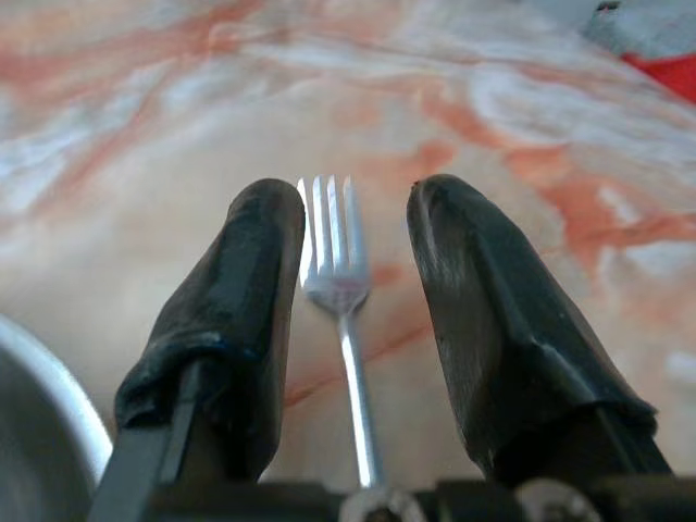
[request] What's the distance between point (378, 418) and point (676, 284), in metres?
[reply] around 0.13 metres
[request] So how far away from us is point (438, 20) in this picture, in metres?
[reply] around 0.32 metres
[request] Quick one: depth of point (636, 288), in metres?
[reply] around 0.16 metres
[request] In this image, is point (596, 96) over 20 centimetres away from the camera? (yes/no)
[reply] yes
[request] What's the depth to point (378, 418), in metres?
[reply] around 0.12 metres
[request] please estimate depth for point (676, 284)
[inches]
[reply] around 6 inches
